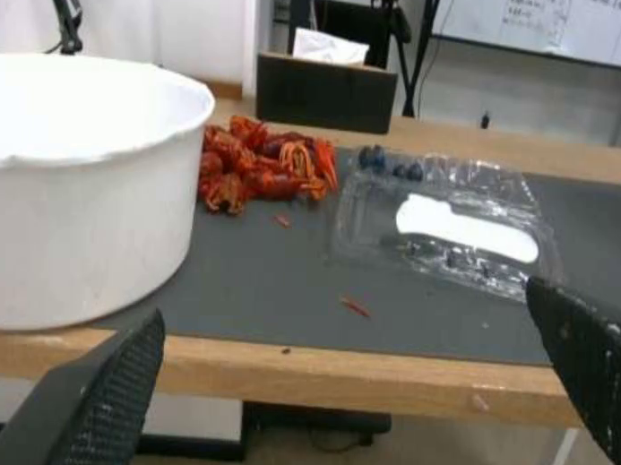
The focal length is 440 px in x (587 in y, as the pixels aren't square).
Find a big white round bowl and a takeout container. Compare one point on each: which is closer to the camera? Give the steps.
Big white round bowl: pixel (29, 176), depth ≈ 21.1 cm
Takeout container: pixel (445, 223), depth ≈ 39.0 cm
Comparison: 21.1 < 39.0
Closer: big white round bowl
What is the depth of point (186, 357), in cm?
26.7
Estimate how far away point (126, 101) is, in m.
0.39
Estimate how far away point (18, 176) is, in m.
0.21
